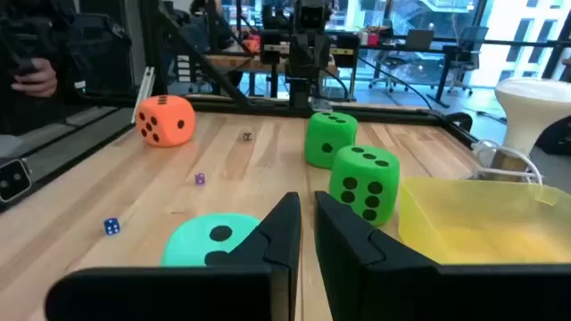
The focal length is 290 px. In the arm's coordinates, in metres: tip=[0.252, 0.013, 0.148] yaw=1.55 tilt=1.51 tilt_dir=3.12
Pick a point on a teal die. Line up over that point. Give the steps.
Teal die: at (209, 235)
Going straight down, the gripper lands: below the image
Error right in the image ≈ -0.068 m
Error up in the image ≈ 0.090 m
Image right, in the arm's axes = (cos(yaw), sin(yaw)) = (cos(1.55), sin(1.55)) = (0.021, 1.000)
Image up, in the arm's axes = (-sin(yaw), cos(yaw)) = (-1.000, 0.021)
Move = error right × image right + error up × image up = -0.068 × (0.021, 1.000) + 0.090 × (-1.000, 0.021) = (-0.091, -0.066) m
Target = tip + move = (0.252, 0.013) + (-0.091, -0.066) = (0.161, -0.053) m
Length of the move = √((-0.091)² + (-0.066)²) = 0.112 m
Lined up to begin with (within 0.02 m)? 0.112 ≥ 0.02, so no
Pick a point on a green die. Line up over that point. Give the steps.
Green die: at (366, 172)
Going straight down, the gripper lands: below the image
Error right in the image ≈ 0.085 m
Error up in the image ≈ 0.210 m
Image right, in the arm's axes = (cos(yaw), sin(yaw)) = (cos(1.55), sin(1.55)) = (0.021, 1.000)
Image up, in the arm's axes = (-sin(yaw), cos(yaw)) = (-1.000, 0.021)
Move = error right × image right + error up × image up = 0.085 × (0.021, 1.000) + 0.210 × (-1.000, 0.021) = (-0.208, 0.089) m
Target = tip + move = (0.252, 0.013) + (-0.208, 0.089) = (0.044, 0.102) m
Length of the move = √((-0.208)² + 0.089²) = 0.226 m
Lined up to begin with (within 0.02 m)? 0.226 ≥ 0.02, so no
